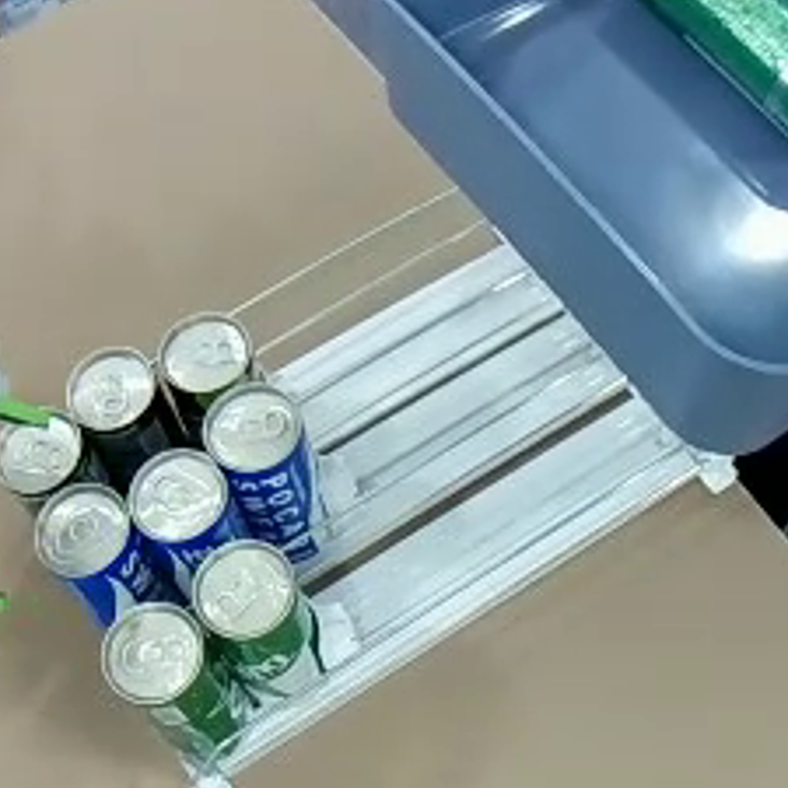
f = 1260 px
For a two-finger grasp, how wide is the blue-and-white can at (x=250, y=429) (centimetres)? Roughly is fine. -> 5 centimeters
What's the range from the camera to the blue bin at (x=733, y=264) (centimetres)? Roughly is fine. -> 59 centimeters
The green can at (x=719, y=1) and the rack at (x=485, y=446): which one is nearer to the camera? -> the green can
